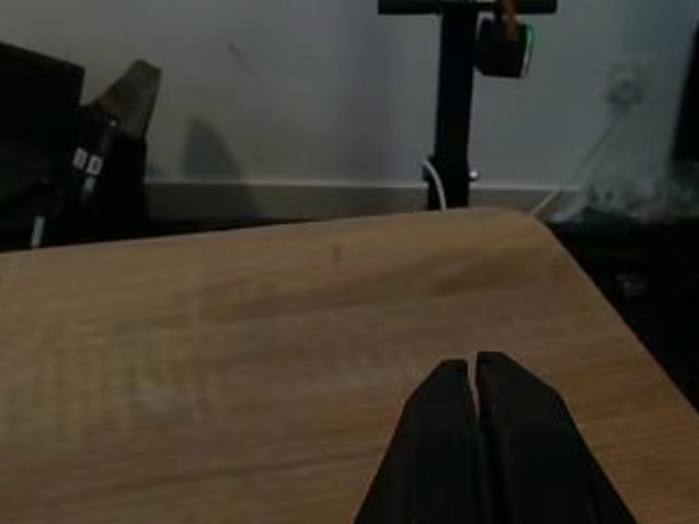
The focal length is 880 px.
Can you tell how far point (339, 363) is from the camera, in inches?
Roughly 12.3 inches.
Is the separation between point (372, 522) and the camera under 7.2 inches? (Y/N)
Y
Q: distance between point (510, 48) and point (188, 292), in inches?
~37.2 inches
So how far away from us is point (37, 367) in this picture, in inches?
I'd estimate 12.4 inches.
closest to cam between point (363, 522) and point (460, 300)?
Point (363, 522) is closer.
